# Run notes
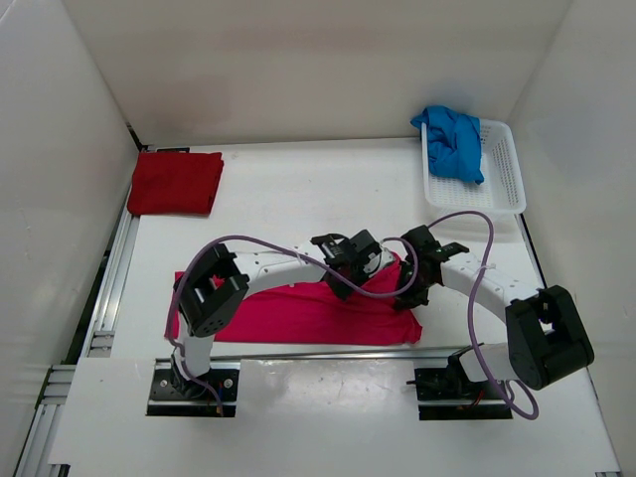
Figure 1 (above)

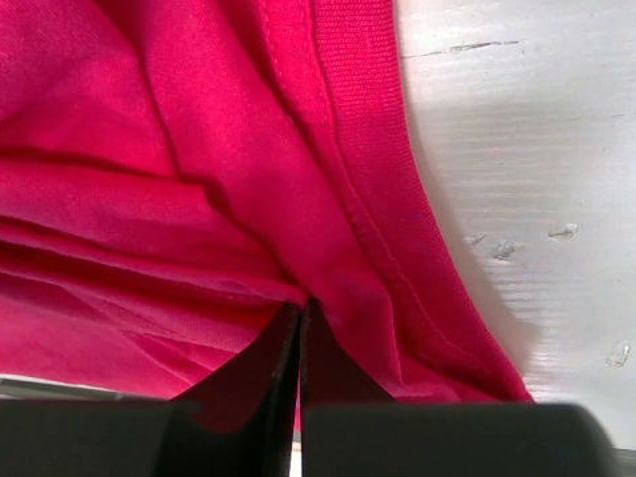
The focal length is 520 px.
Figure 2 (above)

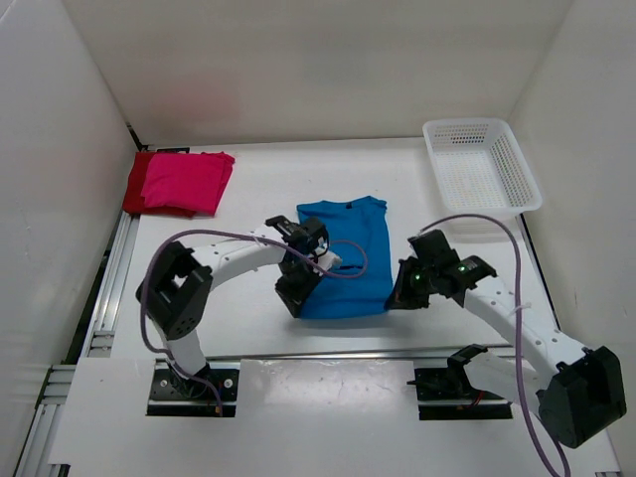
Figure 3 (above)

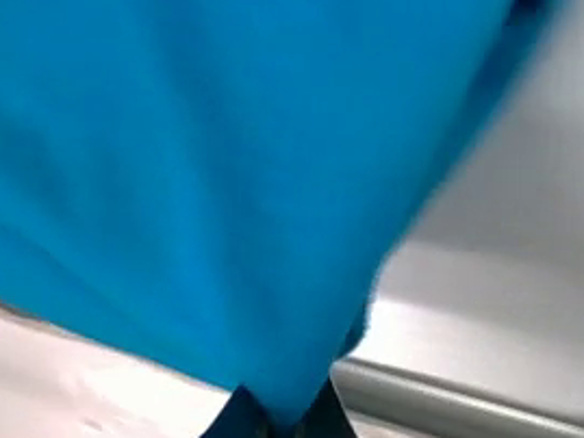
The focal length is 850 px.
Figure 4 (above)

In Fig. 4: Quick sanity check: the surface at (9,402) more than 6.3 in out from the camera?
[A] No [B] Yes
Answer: [B] Yes
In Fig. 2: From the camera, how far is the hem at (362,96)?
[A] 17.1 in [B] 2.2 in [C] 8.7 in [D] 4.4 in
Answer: [D] 4.4 in
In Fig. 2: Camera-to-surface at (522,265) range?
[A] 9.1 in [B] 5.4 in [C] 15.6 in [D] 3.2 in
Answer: [B] 5.4 in
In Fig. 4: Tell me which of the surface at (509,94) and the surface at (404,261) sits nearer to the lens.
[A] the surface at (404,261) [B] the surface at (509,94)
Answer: [B] the surface at (509,94)
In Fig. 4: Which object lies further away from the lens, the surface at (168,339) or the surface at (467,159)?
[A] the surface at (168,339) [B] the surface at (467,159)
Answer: [B] the surface at (467,159)
